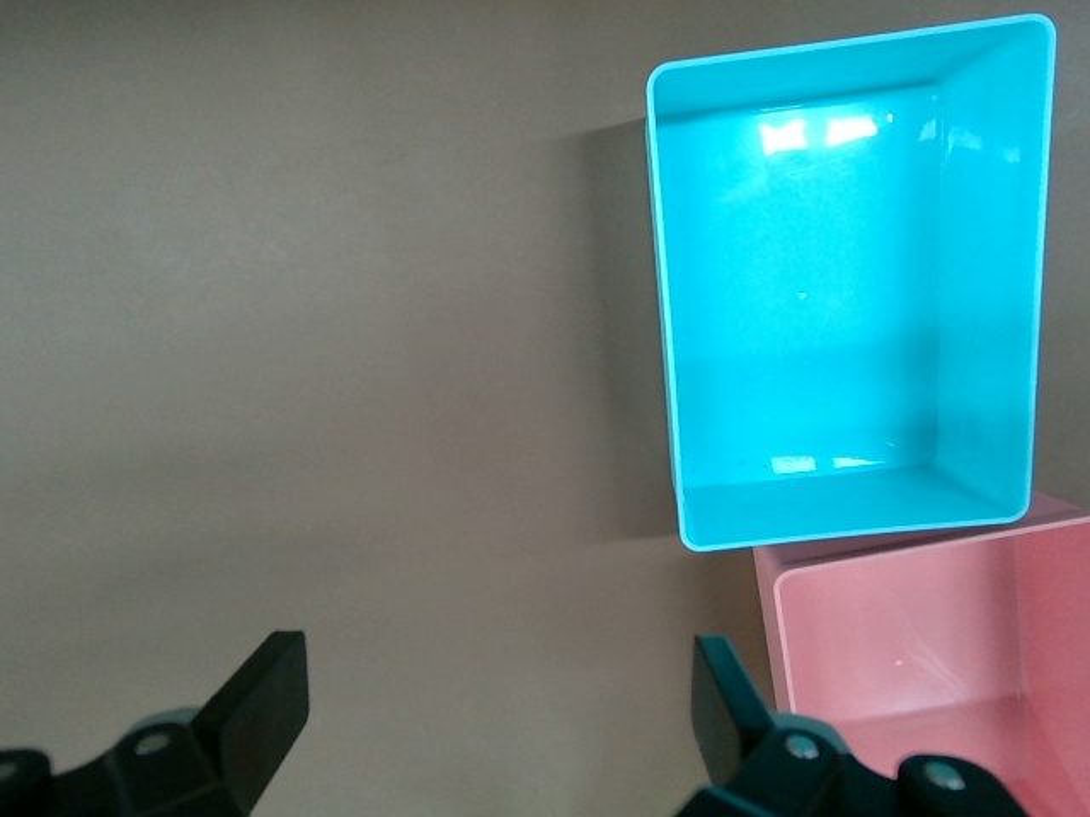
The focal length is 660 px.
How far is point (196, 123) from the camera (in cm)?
50.4
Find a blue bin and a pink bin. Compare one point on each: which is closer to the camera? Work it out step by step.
Blue bin: at (849, 186), depth ≈ 50.1 cm
Pink bin: at (944, 647), depth ≈ 57.7 cm
Compare the depths: 50.1 < 57.7
Closer: blue bin
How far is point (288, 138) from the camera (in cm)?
50.5
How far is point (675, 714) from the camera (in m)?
0.596
